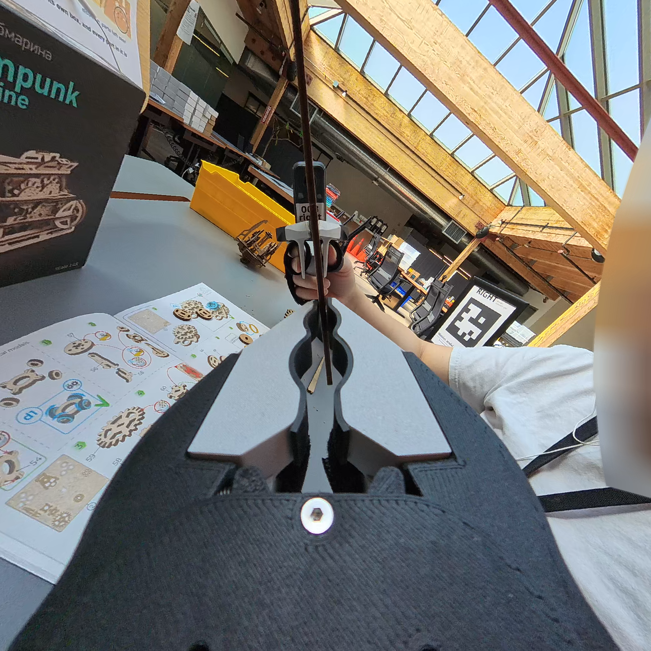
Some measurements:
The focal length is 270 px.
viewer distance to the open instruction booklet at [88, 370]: 0.182 m.
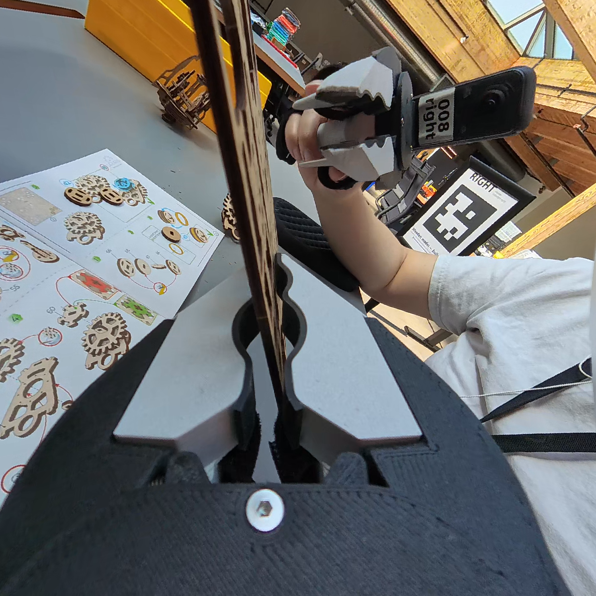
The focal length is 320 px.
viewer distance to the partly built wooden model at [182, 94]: 0.417 m.
